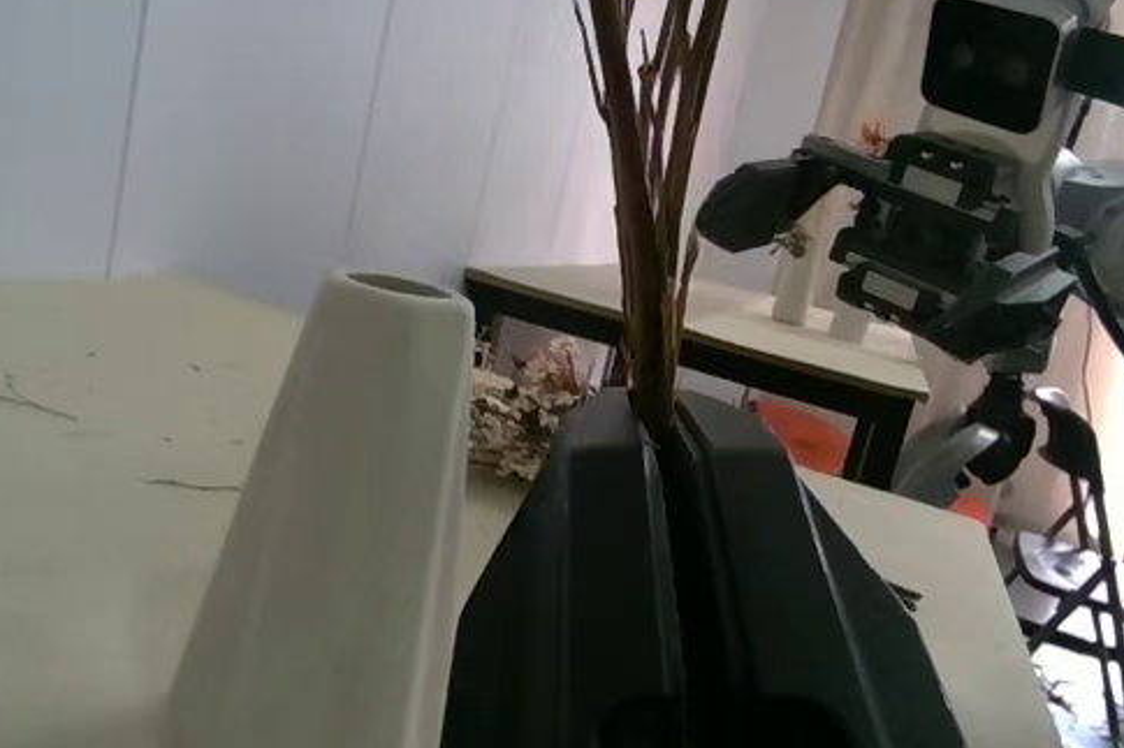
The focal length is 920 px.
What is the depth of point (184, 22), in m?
0.85
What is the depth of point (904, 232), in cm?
30.4
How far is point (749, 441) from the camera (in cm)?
7.7
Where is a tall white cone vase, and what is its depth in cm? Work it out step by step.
Pixel: (304, 700)
Edge pixels: (236, 512), (450, 587)
Apparent size = √((450 - 236)² + (587 - 512)²) = 227 px
Actual size ≈ 6.5 cm
Depth = focal length · actual size / apparent size = 920 · 6.5 / 227 = 26.3 cm
